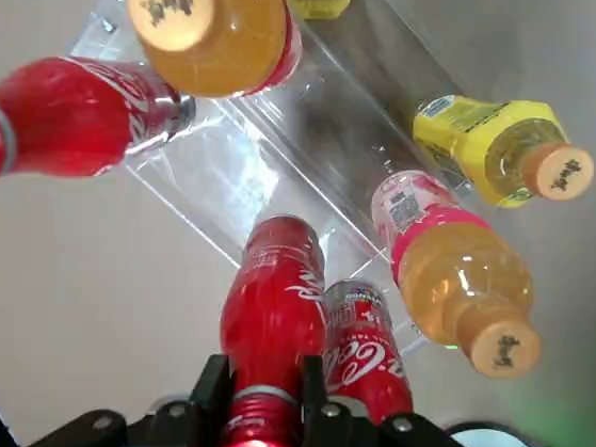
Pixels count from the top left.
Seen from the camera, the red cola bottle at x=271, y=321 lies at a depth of 16 cm.
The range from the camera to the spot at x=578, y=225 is 45 cm.
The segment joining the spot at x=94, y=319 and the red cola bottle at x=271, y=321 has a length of 45 cm.
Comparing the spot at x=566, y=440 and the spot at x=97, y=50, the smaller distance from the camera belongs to the spot at x=97, y=50.
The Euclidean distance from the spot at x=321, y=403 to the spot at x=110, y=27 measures 25 cm.
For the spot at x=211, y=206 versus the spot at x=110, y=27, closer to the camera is the spot at x=110, y=27.
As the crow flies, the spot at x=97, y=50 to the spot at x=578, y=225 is 48 cm.
